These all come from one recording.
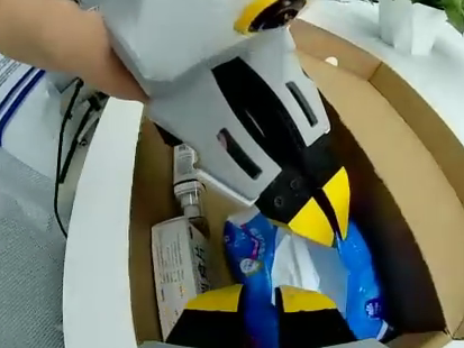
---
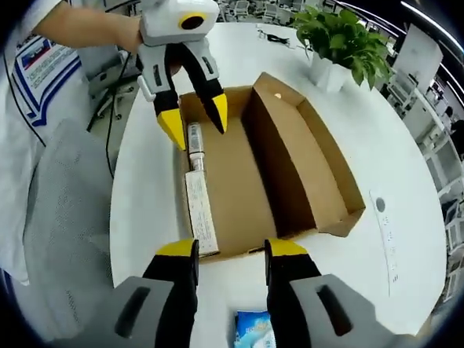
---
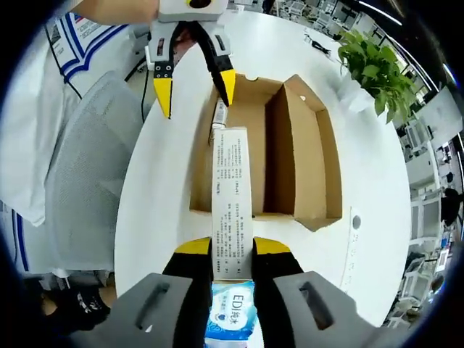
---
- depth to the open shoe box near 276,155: 308mm.
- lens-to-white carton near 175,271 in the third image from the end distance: 138mm.
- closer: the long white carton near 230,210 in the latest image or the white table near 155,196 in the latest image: The long white carton.
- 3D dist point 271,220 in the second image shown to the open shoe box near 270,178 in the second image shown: 75mm.
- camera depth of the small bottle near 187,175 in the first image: 226mm.
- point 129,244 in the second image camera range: 238mm.
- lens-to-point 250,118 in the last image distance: 358mm.
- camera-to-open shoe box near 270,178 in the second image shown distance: 295mm.
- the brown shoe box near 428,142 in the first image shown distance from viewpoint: 196mm.
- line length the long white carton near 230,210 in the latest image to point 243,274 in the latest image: 45mm.
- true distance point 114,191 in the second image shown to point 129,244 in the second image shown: 119mm.
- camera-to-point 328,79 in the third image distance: 485mm.
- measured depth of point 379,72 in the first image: 262mm.
